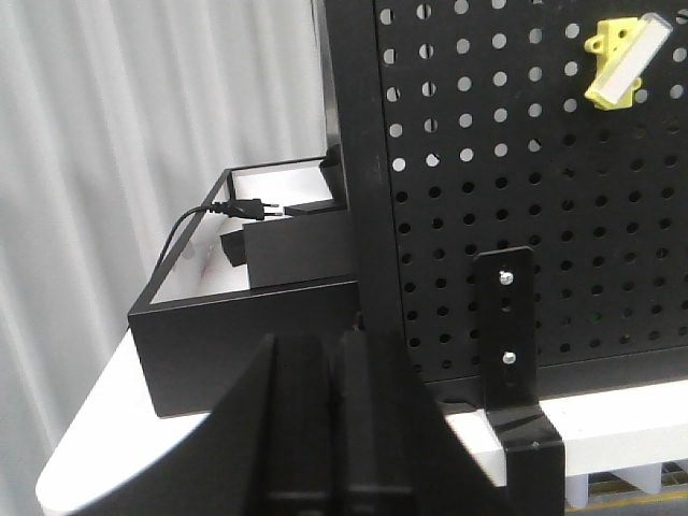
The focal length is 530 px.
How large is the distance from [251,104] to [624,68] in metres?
0.81

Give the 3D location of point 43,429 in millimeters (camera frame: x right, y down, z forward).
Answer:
(-606, 408, 1121)

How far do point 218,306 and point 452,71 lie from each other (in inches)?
6.93

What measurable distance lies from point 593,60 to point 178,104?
84.6 cm

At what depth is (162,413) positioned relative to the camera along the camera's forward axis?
0.32 metres

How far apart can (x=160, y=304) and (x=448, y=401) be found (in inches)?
6.81

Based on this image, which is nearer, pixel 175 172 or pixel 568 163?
pixel 568 163

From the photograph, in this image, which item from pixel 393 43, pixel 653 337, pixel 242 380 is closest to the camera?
pixel 242 380

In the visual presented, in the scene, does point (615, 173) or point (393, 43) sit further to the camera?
point (615, 173)

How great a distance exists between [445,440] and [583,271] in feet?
0.73

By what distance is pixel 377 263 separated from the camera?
26.6cm

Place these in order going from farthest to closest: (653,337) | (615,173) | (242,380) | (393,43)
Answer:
1. (653,337)
2. (615,173)
3. (393,43)
4. (242,380)

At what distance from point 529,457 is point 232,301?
0.572 feet

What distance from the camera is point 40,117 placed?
0.92 m

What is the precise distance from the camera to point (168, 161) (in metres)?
0.99

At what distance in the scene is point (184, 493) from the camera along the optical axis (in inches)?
2.40

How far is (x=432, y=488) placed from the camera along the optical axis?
64 mm

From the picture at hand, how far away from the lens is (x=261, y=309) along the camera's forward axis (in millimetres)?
304

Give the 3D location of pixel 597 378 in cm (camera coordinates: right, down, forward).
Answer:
(14.5, 7.9, 29.3)

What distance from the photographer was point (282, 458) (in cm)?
7.3

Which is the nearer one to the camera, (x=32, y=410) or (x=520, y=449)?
(x=520, y=449)

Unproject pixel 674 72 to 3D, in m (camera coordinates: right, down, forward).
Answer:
(0.155, -0.074, 0.241)

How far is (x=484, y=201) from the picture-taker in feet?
0.84
